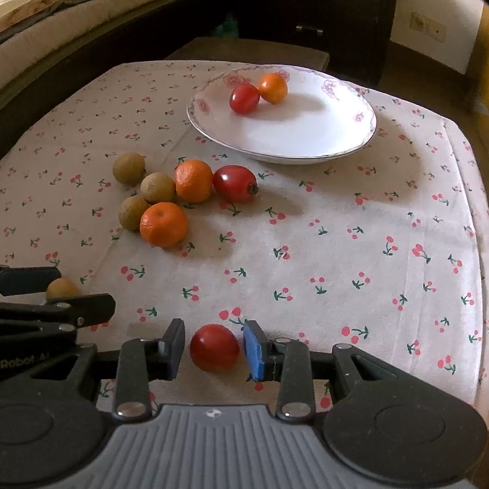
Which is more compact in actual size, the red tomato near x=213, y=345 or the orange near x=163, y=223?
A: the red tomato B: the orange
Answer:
A
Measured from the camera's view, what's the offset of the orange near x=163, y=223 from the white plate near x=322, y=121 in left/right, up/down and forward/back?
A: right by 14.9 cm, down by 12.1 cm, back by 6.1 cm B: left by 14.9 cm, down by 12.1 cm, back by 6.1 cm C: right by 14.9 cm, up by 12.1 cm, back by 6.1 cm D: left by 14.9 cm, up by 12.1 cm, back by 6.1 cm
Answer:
B
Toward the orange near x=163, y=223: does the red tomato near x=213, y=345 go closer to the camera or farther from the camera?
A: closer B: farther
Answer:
B
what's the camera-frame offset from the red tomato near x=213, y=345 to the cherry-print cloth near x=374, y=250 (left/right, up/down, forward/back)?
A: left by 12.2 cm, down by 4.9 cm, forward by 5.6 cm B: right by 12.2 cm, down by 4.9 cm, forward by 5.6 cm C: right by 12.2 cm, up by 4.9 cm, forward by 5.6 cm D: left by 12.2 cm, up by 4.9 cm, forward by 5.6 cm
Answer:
C
